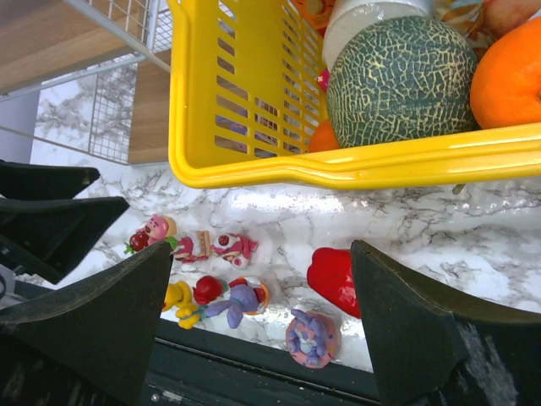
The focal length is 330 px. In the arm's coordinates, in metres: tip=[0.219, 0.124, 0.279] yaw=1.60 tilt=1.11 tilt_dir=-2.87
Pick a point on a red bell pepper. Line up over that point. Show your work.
Red bell pepper: pixel (330, 277)
Going straight down, the gripper lands at: (370, 257)
Error right in the picture ~ -0.032 m
Error up in the picture ~ -0.020 m
Picture right, in the arm's axes = (cos(yaw), sin(yaw)) = (cos(1.60), sin(1.60)) = (-0.029, 1.000)
Picture up, in the arm's axes = (-sin(yaw), cos(yaw)) = (-1.000, -0.029)
Move = error right * picture right + error up * picture up = -0.032 * (-0.029, 1.000) + (-0.020) * (-1.000, -0.029) = (0.021, -0.031) m
Goal = tip + move = (0.219, 0.124) + (0.021, -0.031) = (0.240, 0.093) m
Distance to move = sqrt(0.021**2 + (-0.031)**2) = 0.037 m
Lined up before moving (within 0.02 m)? 0.037 >= 0.02, so no
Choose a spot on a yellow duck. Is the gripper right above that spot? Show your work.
Yellow duck: pixel (179, 292)
Going straight down, the gripper lands at: (370, 257)
Error right in the picture ~ -0.262 m
Error up in the picture ~ -0.043 m
Picture right, in the arm's axes = (cos(yaw), sin(yaw)) = (cos(1.60), sin(1.60)) = (-0.029, 1.000)
Picture up, in the arm's axes = (-sin(yaw), cos(yaw)) = (-1.000, -0.029)
Move = error right * picture right + error up * picture up = -0.262 * (-0.029, 1.000) + (-0.043) * (-1.000, -0.029) = (0.051, -0.261) m
Goal = tip + move = (0.219, 0.124) + (0.051, -0.261) = (0.270, -0.137) m
Distance to move = sqrt(0.051**2 + (-0.261)**2) = 0.266 m
Lined up (within 0.02 m)? 0.266 >= 0.02, so no
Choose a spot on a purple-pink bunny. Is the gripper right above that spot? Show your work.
Purple-pink bunny: pixel (243, 300)
Going straight down, the gripper lands at: (370, 257)
Error right in the picture ~ -0.126 m
Error up in the picture ~ -0.045 m
Picture right, in the arm's axes = (cos(yaw), sin(yaw)) = (cos(1.60), sin(1.60)) = (-0.029, 1.000)
Picture up, in the arm's axes = (-sin(yaw), cos(yaw)) = (-1.000, -0.029)
Move = error right * picture right + error up * picture up = -0.126 * (-0.029, 1.000) + (-0.045) * (-1.000, -0.029) = (0.049, -0.125) m
Goal = tip + move = (0.219, 0.124) + (0.049, -0.125) = (0.268, -0.001) m
Distance to move = sqrt(0.049**2 + (-0.125)**2) = 0.134 m
Lined up (within 0.02 m)? 0.134 >= 0.02, so no
